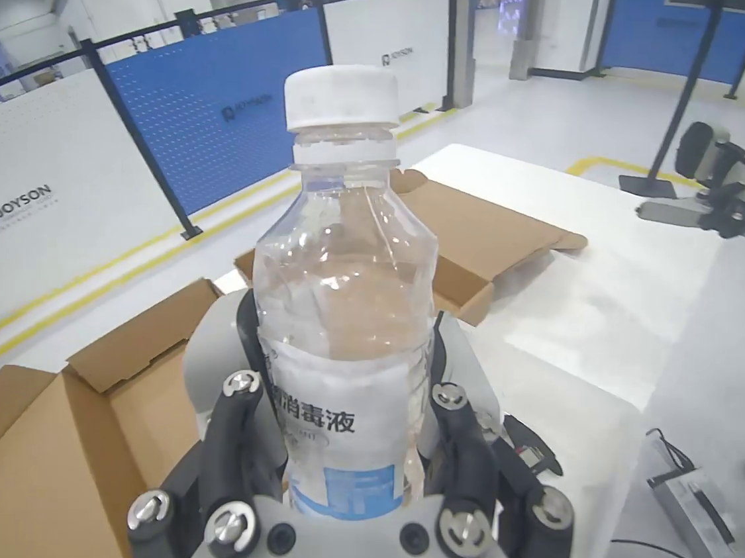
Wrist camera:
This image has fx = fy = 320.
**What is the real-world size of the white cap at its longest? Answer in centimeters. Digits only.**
3.3

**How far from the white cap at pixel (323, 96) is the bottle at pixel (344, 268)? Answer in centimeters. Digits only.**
4.7

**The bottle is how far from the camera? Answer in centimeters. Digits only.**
9.1

